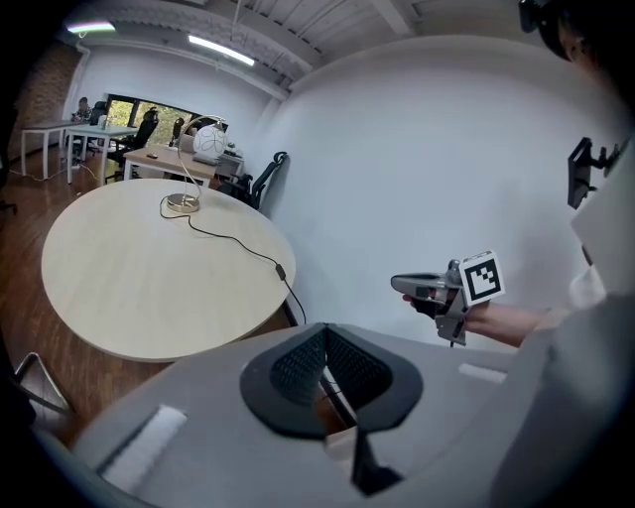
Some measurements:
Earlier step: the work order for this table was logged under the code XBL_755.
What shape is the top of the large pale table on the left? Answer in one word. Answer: Round
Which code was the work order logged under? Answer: XBL_755
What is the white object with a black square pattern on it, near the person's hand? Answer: A fiducial marker cube
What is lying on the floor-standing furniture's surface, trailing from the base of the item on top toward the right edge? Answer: It is a black power cord with a small inline piece on it.
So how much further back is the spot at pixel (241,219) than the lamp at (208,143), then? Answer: 30.9 centimetres
